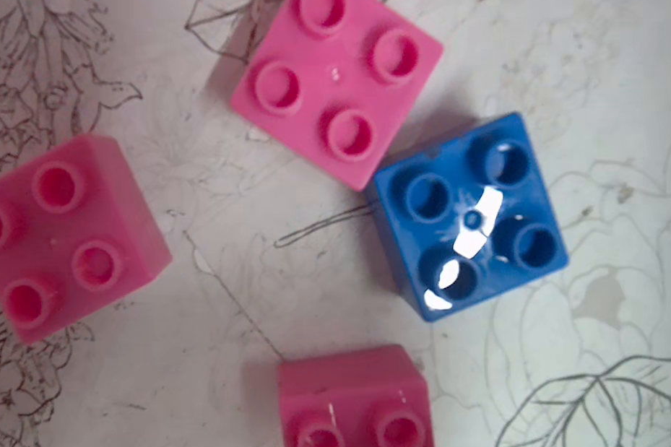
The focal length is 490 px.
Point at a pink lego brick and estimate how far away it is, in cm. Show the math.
Location: (331, 84)
Endpoints: (267, 33), (405, 117)
Apparent size = sqrt((405 - 267)**2 + (117 - 33)**2) = 162 px
Actual size ~ 3.1 cm
Distance = focal length * actual size / apparent size = 490 * 3.1 / 162 = 9.4 cm
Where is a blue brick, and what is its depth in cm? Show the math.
Location: (462, 204)
Endpoints: (436, 144), (498, 294)
Apparent size = sqrt((498 - 436)**2 + (294 - 144)**2) = 162 px
Actual size ~ 3.1 cm
Distance = focal length * actual size / apparent size = 490 * 3.1 / 162 = 9.4 cm
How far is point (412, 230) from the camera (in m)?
0.10
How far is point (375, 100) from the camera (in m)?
0.10
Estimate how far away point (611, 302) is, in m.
0.12
